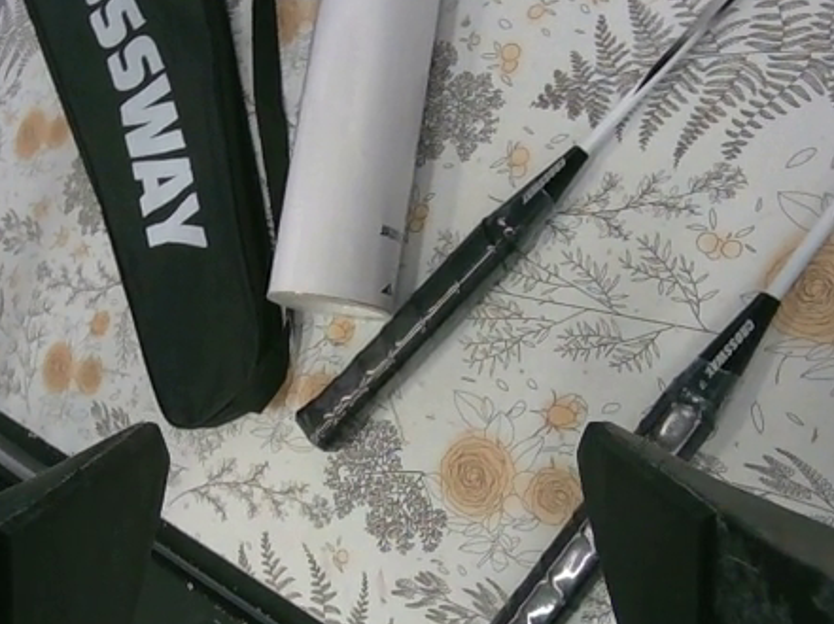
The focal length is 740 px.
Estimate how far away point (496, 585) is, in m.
0.35
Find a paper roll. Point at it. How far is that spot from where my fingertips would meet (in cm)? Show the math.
Where the fingertips would meet: at (367, 443), depth ≈ 14.9 cm
Paper roll: at (375, 27), depth ≈ 37.7 cm
Ahead = object depth - fingertip depth = 37.7 - 14.9 = 22.8 cm
Right of the fingertips ≈ 0.1 cm
Down from the fingertips ≈ -18.2 cm
Distance = √(ahead² + right² + down²) = √(22.8² + 0.1² + (-18.2)²) = 29.2 cm
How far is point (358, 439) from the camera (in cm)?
41.0
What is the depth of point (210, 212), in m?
0.49
